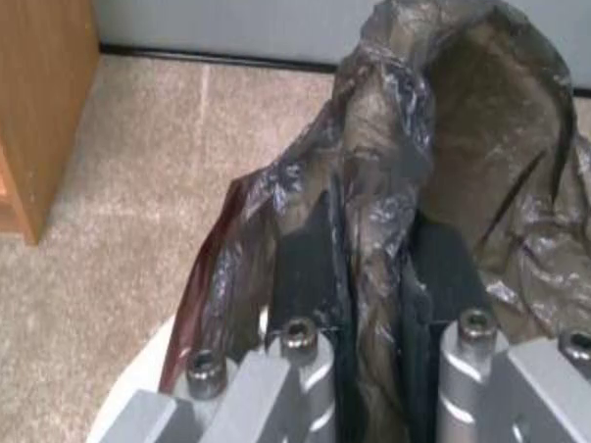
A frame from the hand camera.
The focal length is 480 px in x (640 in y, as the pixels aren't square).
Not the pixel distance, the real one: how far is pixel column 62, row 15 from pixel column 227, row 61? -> Approximately 27.6 cm.
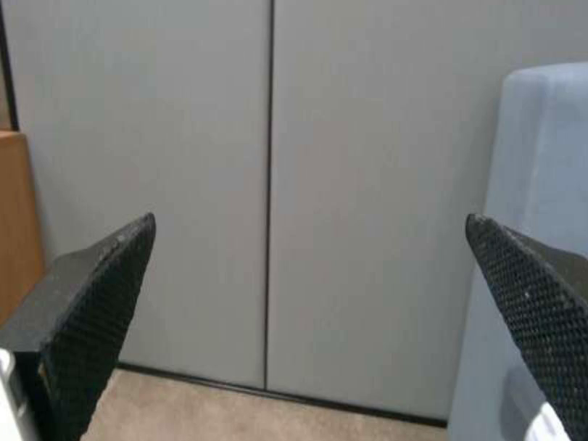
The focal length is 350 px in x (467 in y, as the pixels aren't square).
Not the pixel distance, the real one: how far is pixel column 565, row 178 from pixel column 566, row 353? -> Approximately 49.3 cm.
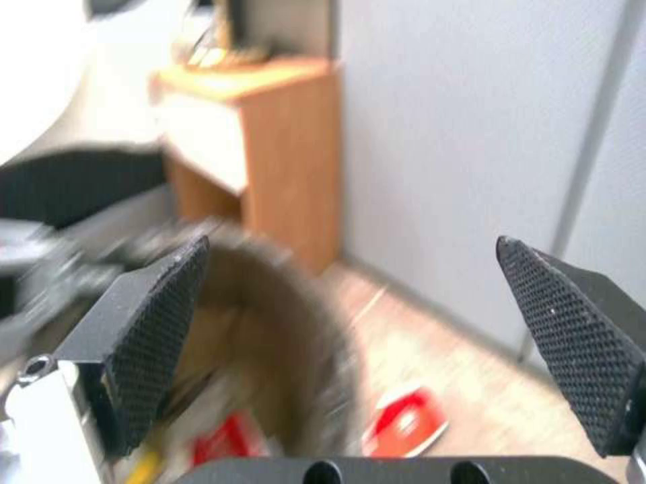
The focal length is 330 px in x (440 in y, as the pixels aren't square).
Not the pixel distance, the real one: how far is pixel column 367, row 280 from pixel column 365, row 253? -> Approximately 7.9 cm.
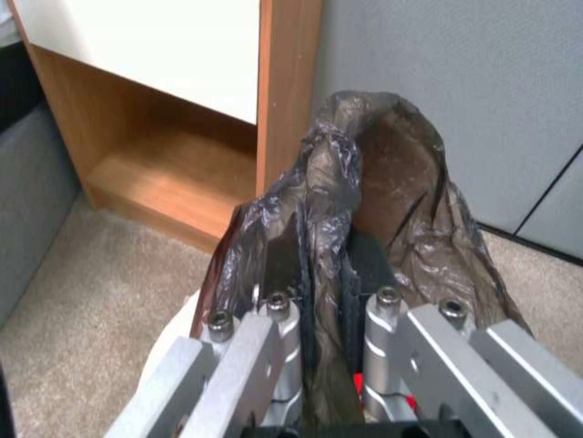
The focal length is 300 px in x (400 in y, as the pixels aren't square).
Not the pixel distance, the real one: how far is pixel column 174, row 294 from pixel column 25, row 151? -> Approximately 30.9 cm.
